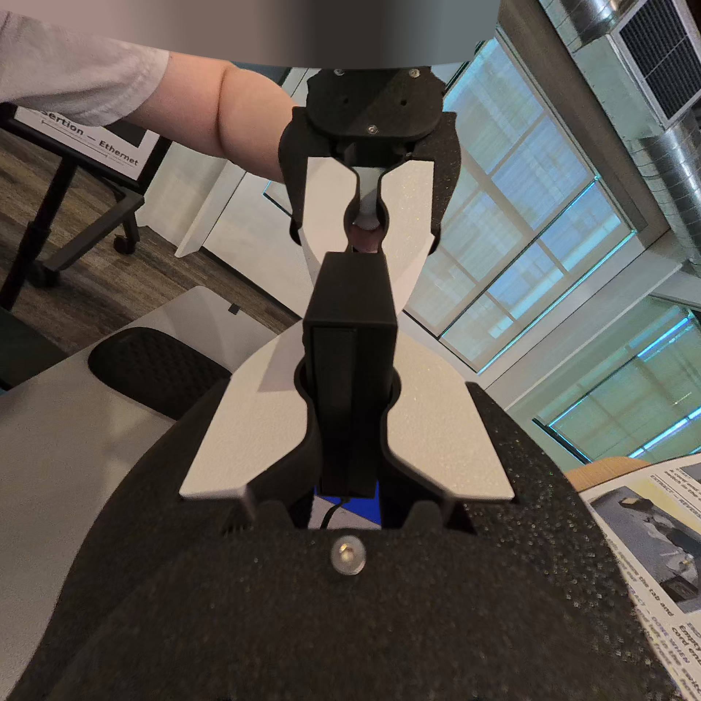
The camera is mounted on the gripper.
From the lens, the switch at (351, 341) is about seven centimetres away.
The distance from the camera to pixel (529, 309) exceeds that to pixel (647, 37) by one hundred sixty-eight centimetres.
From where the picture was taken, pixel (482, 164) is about two hundred sixty-five centimetres away.
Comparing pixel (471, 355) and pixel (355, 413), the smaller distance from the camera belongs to pixel (355, 413).
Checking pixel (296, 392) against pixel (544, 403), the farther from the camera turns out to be pixel (544, 403).
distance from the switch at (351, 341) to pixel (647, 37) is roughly two hundred eighty centimetres
